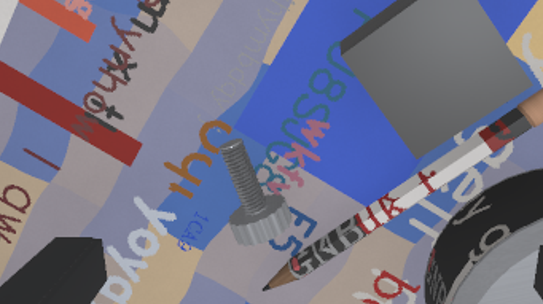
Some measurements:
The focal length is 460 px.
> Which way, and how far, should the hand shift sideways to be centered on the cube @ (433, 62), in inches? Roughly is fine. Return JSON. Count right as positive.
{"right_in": 1}
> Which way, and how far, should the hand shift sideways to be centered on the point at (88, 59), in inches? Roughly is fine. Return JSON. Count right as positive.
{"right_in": -3}
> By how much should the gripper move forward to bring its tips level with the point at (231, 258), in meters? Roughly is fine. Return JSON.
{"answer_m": 0.05}
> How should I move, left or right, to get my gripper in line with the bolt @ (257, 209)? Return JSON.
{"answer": "left"}
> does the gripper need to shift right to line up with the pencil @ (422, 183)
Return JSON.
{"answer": true}
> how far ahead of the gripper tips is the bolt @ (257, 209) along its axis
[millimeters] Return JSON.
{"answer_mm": 34}
